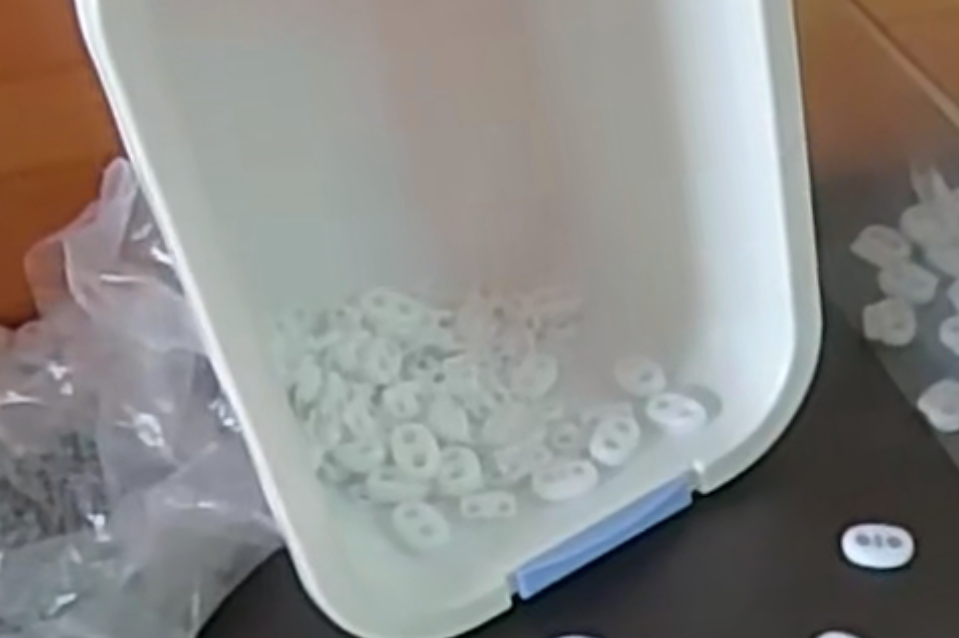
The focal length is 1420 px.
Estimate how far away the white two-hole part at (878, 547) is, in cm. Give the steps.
Opposite edges: (840, 545), (916, 548)
Physical size ≈ 2.5 cm
Size in the image = √((916 − 840)² + (548 − 545)²) = 76 px
Depth = focal length × physical size / size in the image = 1420 × 2.5 / 76 = 46.7 cm
